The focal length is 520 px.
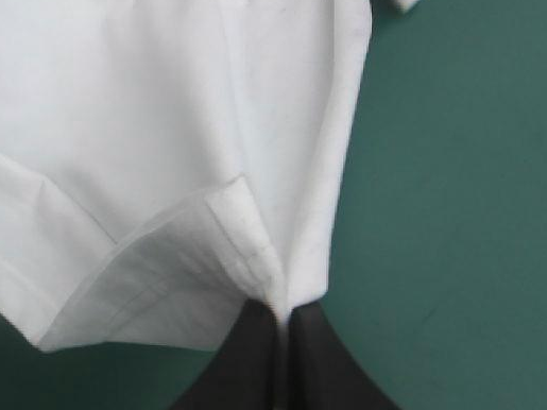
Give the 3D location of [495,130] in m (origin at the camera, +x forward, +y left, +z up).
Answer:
(0.389, -0.164, 0.055)

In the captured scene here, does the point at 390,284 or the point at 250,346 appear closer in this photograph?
the point at 250,346

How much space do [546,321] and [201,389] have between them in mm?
347

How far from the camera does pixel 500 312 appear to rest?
0.366 meters

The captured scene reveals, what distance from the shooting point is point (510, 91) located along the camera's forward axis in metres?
0.394

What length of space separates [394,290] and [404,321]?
0.022m

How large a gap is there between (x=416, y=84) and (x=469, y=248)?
13.0 centimetres

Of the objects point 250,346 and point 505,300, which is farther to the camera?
point 505,300

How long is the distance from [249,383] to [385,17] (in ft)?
1.279

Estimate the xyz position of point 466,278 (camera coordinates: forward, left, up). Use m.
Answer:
(0.372, -0.136, -0.052)

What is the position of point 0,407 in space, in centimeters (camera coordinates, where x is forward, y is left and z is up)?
(37.9, 19.4, -14.4)

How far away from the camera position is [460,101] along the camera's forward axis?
0.396 meters

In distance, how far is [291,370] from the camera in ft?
0.345

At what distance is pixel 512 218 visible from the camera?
0.377 m

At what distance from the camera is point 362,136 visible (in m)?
0.399

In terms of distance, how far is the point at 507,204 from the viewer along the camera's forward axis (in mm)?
378

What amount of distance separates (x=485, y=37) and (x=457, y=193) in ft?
0.412

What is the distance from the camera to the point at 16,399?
38.1cm

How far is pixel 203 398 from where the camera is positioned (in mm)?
79

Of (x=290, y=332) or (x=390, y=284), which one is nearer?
(x=290, y=332)

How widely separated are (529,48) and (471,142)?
0.289 feet
